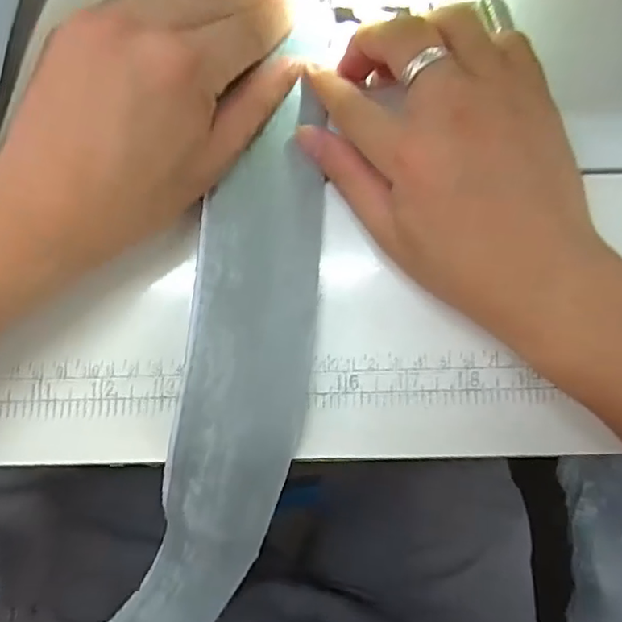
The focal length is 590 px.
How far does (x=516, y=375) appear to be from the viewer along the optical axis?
25.1cm

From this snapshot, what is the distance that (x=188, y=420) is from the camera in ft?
0.769

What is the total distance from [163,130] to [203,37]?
3.5 cm

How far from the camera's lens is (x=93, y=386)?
25.5 centimetres

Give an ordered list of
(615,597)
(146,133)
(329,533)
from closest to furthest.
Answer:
(146,133)
(329,533)
(615,597)

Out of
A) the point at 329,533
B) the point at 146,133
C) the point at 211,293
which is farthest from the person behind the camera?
the point at 329,533

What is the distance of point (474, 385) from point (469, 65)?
0.421 feet

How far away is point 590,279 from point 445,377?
0.236ft

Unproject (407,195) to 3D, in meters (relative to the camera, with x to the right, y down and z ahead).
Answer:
(0.035, -0.042, 0.209)

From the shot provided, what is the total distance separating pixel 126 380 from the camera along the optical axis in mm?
255

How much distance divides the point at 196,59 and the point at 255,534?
20.7cm

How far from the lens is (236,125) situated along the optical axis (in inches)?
9.18

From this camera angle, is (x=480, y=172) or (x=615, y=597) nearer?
(x=480, y=172)

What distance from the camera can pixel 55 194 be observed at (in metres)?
0.199

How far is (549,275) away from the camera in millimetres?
205

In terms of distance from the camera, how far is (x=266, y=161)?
25.1cm

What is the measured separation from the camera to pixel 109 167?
200 millimetres

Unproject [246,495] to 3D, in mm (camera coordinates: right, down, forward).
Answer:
(-28, 80, 261)

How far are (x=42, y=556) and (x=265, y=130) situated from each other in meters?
0.308

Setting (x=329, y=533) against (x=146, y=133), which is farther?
(x=329, y=533)

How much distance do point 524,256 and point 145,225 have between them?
137mm

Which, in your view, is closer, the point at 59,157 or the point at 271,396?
the point at 59,157

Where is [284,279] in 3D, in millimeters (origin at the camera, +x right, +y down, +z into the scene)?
(-11, -13, 246)
